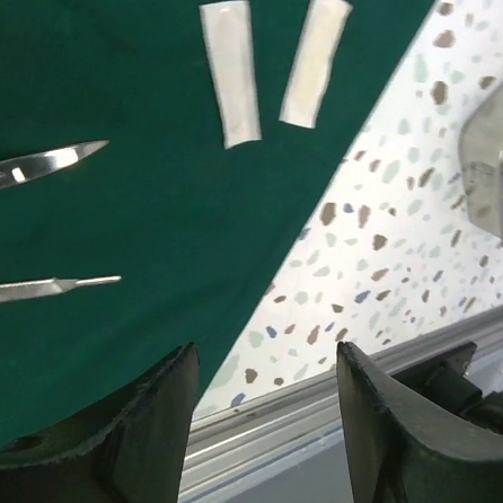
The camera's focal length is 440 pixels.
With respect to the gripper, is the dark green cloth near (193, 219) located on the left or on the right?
left
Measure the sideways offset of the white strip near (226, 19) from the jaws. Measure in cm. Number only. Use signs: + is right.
-2.3
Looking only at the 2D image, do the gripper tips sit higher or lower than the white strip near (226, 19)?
lower
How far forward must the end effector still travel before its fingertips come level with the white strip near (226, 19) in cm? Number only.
15.2
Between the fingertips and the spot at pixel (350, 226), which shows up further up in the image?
the spot at pixel (350, 226)
